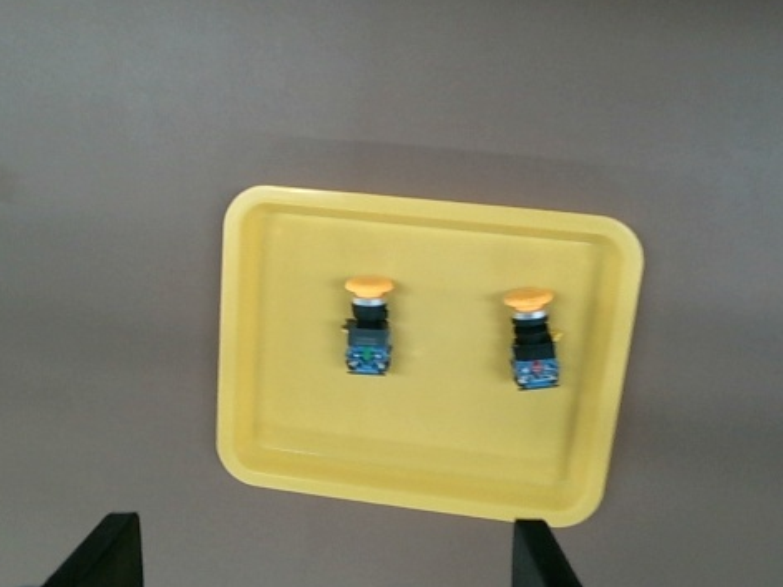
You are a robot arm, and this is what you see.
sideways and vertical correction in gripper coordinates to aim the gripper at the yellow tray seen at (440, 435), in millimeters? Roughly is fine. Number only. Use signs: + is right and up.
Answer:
(72, -107)
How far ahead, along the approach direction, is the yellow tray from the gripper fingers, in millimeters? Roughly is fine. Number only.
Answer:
398
